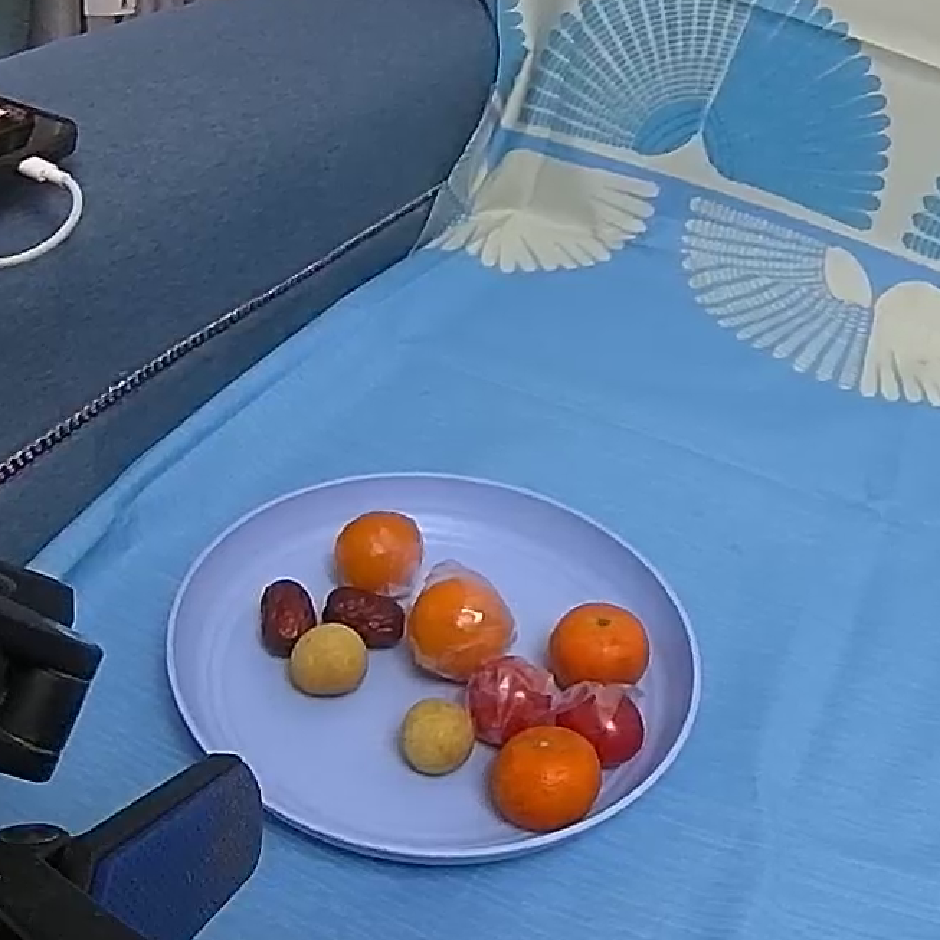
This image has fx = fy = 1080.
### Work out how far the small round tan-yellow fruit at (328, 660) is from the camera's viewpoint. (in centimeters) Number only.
38.3

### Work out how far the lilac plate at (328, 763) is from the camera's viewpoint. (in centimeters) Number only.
36.7

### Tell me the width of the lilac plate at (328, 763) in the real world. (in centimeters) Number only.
19.9

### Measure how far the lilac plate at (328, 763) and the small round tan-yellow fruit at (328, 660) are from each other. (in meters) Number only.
0.039

